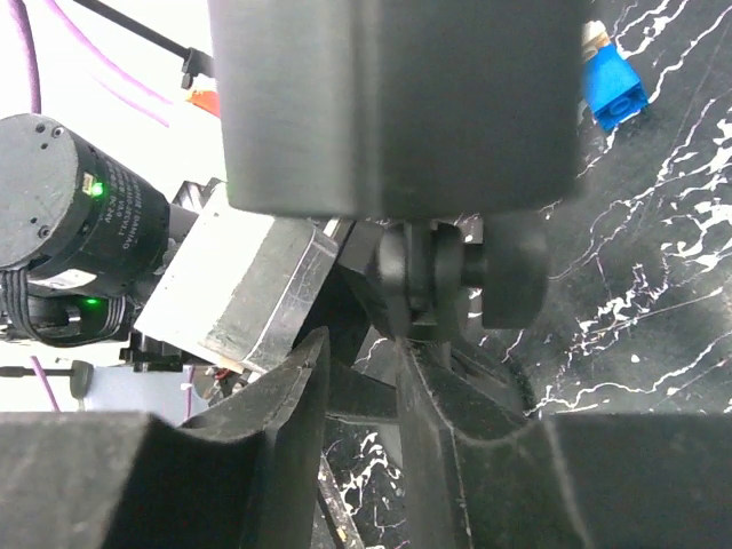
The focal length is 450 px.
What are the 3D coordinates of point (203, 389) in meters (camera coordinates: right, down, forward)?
(-0.232, 0.157, 0.634)

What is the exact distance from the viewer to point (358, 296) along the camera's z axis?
0.187 meters

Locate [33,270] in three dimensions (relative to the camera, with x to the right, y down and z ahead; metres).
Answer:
(-0.111, -0.003, 0.147)

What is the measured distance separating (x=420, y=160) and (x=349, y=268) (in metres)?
0.108

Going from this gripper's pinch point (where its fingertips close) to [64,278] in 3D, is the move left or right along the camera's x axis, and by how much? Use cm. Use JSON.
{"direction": "left", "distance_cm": 10.6}

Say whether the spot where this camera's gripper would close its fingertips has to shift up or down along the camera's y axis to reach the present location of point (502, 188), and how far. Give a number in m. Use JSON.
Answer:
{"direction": "up", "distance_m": 0.033}

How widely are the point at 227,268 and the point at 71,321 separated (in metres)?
0.155

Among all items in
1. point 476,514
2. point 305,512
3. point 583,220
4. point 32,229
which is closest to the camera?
point 476,514

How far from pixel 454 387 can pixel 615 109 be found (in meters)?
0.298

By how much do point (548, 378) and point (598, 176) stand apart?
0.492 ft

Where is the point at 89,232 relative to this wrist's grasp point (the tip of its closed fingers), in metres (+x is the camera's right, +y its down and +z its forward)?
(-0.092, -0.035, 0.002)

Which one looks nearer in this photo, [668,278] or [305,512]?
[305,512]

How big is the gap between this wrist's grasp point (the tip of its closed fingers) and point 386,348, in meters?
0.282

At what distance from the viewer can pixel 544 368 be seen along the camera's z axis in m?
0.326

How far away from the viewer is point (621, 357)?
0.295 metres

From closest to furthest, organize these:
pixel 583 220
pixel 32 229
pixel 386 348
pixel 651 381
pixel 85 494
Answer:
pixel 85 494 → pixel 32 229 → pixel 651 381 → pixel 583 220 → pixel 386 348

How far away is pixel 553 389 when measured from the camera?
12.62 inches

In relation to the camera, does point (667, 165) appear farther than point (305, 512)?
Yes

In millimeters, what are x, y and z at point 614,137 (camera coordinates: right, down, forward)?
(178, -101, 318)

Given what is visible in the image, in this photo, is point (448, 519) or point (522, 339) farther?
point (522, 339)

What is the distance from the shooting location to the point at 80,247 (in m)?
0.151

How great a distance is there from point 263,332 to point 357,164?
63 mm

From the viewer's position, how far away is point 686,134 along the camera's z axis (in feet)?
0.949

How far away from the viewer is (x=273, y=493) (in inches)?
2.41

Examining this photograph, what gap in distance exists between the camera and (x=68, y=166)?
143 mm

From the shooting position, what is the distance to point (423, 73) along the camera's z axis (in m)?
0.057

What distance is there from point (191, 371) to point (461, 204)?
672 millimetres
